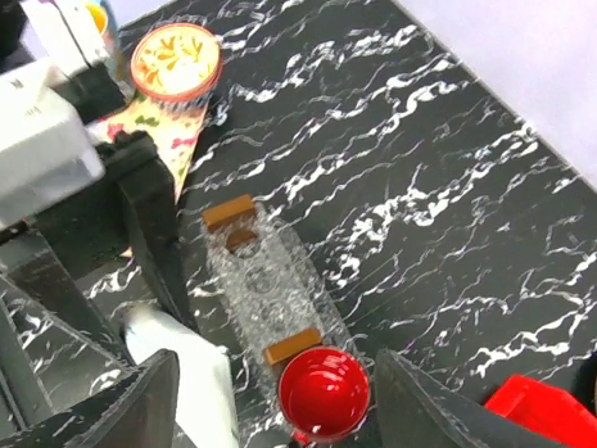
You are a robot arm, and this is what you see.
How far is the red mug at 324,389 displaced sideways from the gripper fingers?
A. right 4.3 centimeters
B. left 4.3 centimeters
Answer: A
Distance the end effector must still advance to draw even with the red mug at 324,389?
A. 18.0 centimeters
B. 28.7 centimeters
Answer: A
